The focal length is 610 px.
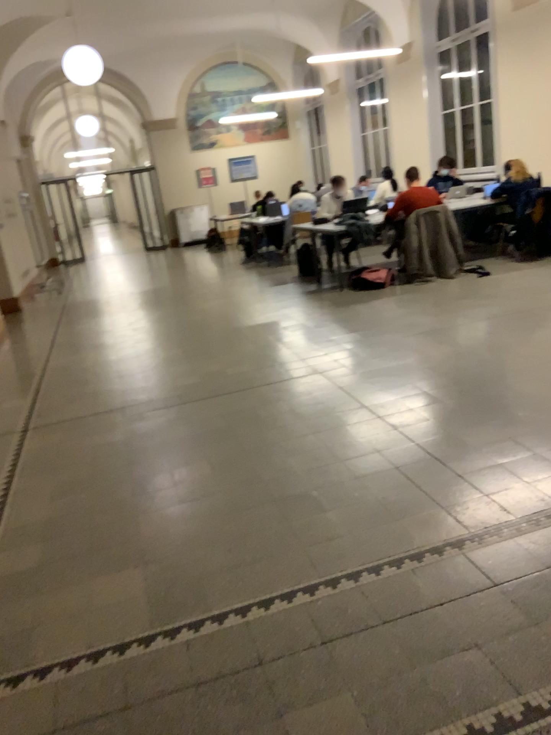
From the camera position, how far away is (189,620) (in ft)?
6.68

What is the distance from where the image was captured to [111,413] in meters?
4.17

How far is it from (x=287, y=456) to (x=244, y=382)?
4.35 ft

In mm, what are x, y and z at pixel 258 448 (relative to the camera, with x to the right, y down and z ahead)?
(-86, 478, 3324)

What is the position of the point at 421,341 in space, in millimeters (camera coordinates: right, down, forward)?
(1132, -136, 4711)

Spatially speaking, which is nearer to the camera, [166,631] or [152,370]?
[166,631]

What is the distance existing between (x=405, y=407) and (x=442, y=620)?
1.76 metres

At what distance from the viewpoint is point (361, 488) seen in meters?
2.74

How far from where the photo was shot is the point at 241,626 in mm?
1980

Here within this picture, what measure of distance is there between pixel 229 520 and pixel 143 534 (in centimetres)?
37

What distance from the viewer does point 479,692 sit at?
1.61 meters

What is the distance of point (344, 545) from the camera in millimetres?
2328

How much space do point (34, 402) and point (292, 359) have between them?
198 centimetres

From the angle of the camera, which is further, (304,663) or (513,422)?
(513,422)

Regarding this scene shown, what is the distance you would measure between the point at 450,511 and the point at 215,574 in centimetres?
96

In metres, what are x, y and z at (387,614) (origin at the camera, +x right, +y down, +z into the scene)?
(0.36, 0.80, 1.94)

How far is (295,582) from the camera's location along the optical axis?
215cm

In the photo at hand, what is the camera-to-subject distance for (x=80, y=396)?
461 centimetres

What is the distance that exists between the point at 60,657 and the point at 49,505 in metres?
1.16

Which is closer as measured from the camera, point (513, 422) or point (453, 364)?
point (513, 422)

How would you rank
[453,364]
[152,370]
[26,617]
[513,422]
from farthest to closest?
[152,370] → [453,364] → [513,422] → [26,617]

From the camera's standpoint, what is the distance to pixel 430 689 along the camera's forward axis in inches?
64.8

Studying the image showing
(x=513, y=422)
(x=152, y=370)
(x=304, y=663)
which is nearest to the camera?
(x=304, y=663)
